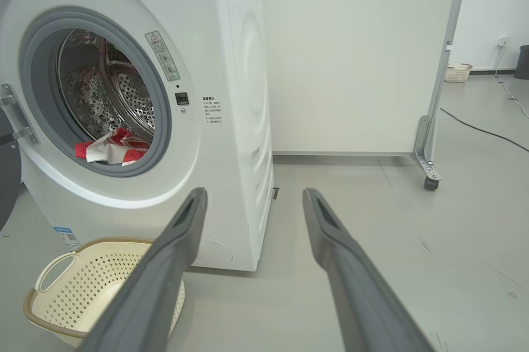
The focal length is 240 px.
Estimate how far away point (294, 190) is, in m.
0.945
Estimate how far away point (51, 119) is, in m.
0.513
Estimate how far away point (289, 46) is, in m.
0.817
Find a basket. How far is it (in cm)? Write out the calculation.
Pixel: (64, 306)
Endpoints: (45, 329), (111, 237)
Size in the image = sqrt((111 - 45)^2 + (329 - 237)^2) = 113 px
True size: about 22.8 cm
Distance = focal length * true size / size in the image = 240 * 22.8 / 113 = 48.4 cm
